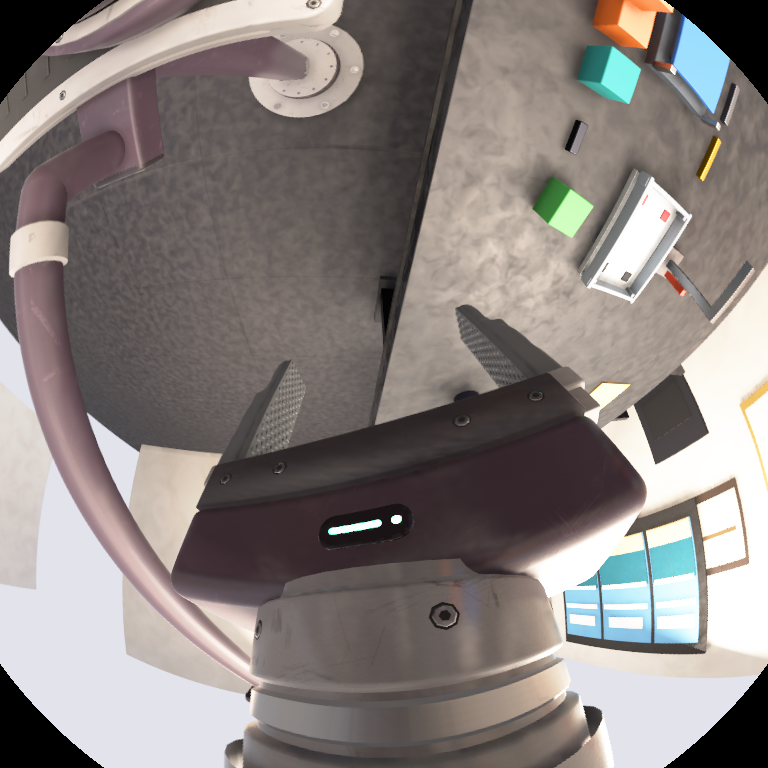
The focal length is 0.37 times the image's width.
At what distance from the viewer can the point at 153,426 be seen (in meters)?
2.507

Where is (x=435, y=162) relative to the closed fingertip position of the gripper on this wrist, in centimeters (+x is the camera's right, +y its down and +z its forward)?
(6.7, -24.3, 8.5)

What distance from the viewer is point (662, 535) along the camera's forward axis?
132.4cm

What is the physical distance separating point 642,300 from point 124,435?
4.845 meters

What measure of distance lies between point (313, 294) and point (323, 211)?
1.452ft

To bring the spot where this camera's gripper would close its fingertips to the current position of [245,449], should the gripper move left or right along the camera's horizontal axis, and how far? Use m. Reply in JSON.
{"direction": "left", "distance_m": 0.053}

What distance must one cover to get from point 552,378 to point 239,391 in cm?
225.2

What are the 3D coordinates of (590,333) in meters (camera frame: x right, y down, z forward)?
(0.479, -0.117, 0.538)

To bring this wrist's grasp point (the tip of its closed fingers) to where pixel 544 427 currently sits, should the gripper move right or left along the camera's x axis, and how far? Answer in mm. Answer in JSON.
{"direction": "right", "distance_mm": 41}

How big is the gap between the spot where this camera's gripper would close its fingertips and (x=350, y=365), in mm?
1655

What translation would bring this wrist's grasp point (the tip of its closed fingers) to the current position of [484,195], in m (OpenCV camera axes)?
(0.137, -0.225, 0.119)

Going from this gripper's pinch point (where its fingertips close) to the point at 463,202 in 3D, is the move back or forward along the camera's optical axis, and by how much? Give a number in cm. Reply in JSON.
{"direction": "forward", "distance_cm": 13.0}

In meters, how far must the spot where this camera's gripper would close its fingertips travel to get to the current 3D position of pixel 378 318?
1.305

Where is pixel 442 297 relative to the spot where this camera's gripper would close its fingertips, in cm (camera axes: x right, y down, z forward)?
(10.3, -12.2, 27.4)

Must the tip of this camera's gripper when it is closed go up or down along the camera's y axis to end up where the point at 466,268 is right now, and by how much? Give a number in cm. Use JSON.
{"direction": "up", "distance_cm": 15.6}

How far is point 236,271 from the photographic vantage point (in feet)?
3.771

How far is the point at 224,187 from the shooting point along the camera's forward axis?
80.2cm

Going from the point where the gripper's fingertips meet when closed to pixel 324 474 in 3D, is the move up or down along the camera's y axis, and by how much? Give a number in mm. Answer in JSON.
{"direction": "down", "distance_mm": 45}

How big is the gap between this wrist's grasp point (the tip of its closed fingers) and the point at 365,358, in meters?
1.597

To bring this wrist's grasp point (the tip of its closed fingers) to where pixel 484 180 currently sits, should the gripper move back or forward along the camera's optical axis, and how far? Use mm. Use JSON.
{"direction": "forward", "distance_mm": 101}
